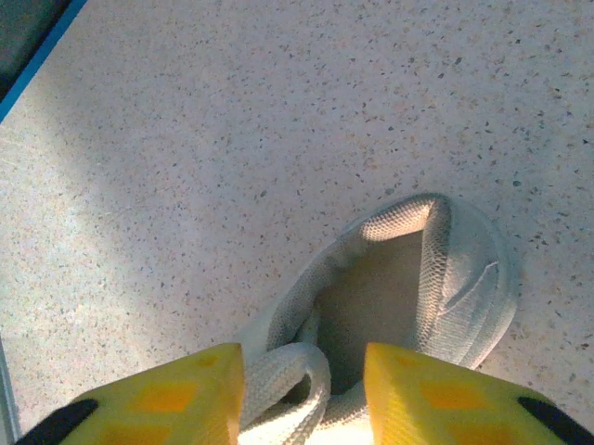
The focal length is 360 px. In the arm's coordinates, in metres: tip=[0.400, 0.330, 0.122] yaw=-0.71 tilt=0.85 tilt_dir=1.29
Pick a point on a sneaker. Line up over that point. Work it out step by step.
Sneaker: pixel (464, 287)
Spot straight below the gripper: (394, 347)
Offset right in the picture ≈ 0.040 m
Offset up in the picture ≈ 0.020 m
Picture right, in the arm's axes = (cos(yaw), sin(yaw)) = (cos(-0.71), sin(-0.71)) = (0.758, -0.652)
Picture up, in the arm's axes = (-sin(yaw), cos(yaw)) = (0.652, 0.758)
Move = offset right × picture right + offset up × picture up = 0.040 × (0.758, -0.652) + 0.020 × (0.652, 0.758) = (0.043, -0.011) m
Goal = tip + move = (0.400, 0.330) + (0.043, -0.011) = (0.443, 0.319) m
Distance to move = √(0.043² + (-0.011)²) = 0.044 m
Lined up before the move (within 0.02 m)? 0.044 ≥ 0.02, so no
